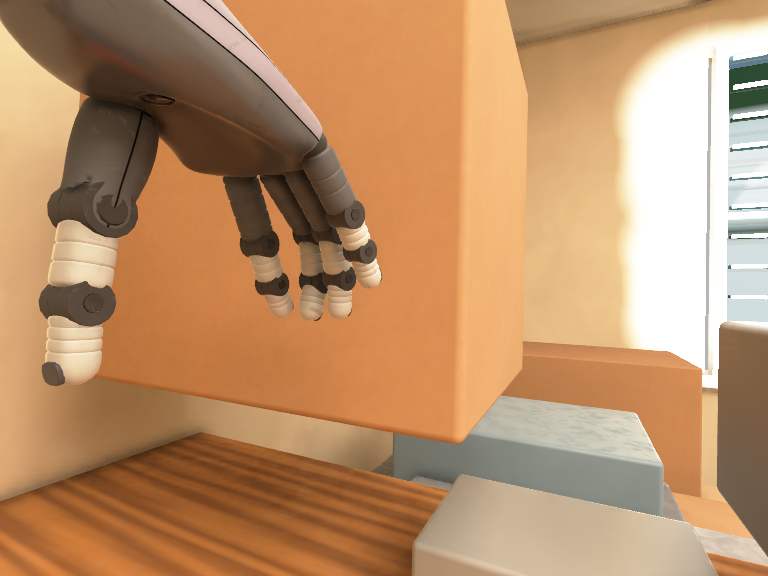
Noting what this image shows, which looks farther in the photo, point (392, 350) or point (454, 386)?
point (392, 350)

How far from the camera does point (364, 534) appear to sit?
542 mm

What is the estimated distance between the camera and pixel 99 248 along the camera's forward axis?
0.147 m

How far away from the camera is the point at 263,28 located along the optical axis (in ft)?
1.256

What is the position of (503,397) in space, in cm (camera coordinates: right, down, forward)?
(40.5, 37.1, 138.2)

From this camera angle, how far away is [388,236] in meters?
0.321

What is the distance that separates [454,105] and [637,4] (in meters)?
2.641

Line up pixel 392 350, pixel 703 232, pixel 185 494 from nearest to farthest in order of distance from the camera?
pixel 392 350 < pixel 185 494 < pixel 703 232

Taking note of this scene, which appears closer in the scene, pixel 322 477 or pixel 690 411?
pixel 322 477

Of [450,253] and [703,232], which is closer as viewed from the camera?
[450,253]

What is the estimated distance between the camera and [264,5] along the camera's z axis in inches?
15.09

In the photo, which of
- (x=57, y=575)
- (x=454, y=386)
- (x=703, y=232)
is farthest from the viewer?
(x=703, y=232)

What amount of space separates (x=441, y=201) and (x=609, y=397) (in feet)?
5.103

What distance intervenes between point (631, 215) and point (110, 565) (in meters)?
2.541

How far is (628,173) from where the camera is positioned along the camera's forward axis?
2.253 meters

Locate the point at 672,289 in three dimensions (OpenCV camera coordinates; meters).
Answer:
(1.521, 0.008, 2.151)

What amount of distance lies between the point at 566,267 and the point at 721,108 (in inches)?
41.37

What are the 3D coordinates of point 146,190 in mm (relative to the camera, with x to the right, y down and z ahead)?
(-261, -107, 449)

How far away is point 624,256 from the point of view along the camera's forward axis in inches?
88.57

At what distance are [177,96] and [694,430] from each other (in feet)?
5.979

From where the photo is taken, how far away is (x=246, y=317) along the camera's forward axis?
1.252 ft

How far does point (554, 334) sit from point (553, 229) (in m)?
0.618

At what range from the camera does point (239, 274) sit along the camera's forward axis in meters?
0.387
